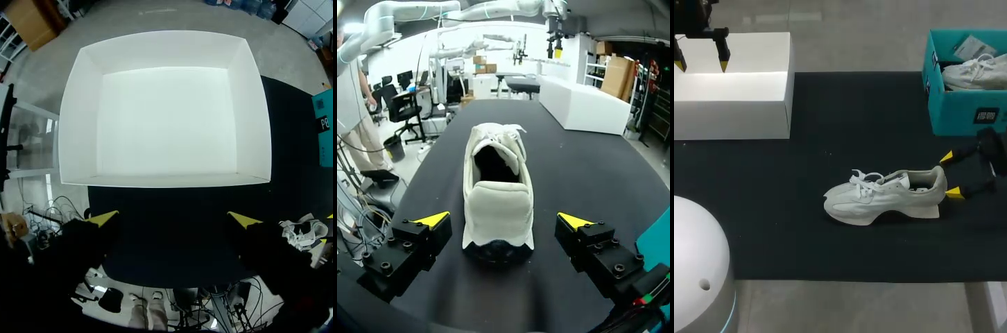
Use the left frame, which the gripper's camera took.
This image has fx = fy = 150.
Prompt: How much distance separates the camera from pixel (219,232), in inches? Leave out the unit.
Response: 13.9

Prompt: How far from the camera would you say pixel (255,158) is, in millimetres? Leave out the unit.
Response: 254

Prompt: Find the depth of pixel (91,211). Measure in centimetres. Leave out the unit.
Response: 37.0

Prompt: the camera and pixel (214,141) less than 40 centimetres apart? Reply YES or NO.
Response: YES

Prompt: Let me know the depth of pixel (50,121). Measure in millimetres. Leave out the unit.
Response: 1096

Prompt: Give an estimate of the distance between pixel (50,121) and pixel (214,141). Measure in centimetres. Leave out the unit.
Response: 155.9

